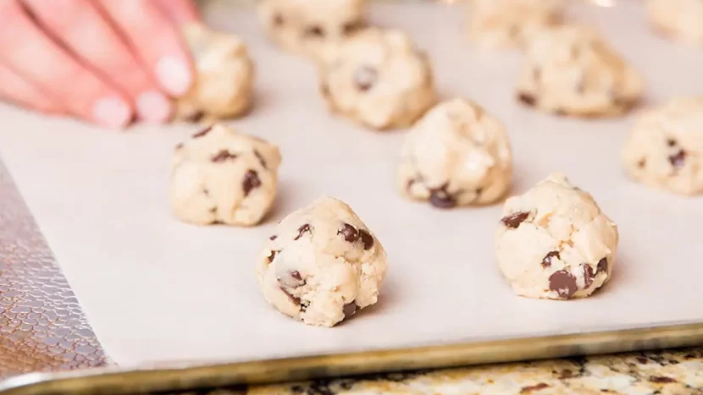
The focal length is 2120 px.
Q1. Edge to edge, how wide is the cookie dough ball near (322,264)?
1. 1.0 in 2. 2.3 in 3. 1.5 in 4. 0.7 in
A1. 3.

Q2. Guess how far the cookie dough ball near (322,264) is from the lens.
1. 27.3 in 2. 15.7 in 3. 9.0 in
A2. 1.

